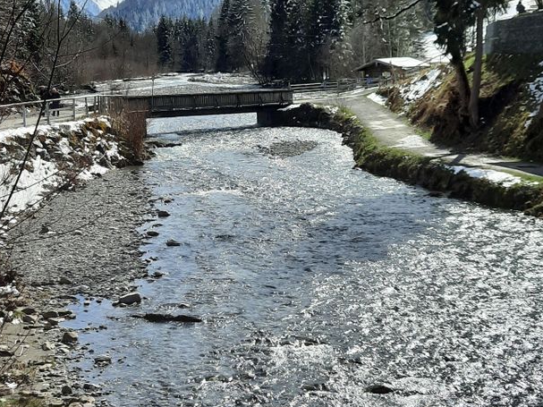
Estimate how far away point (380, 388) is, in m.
7.375
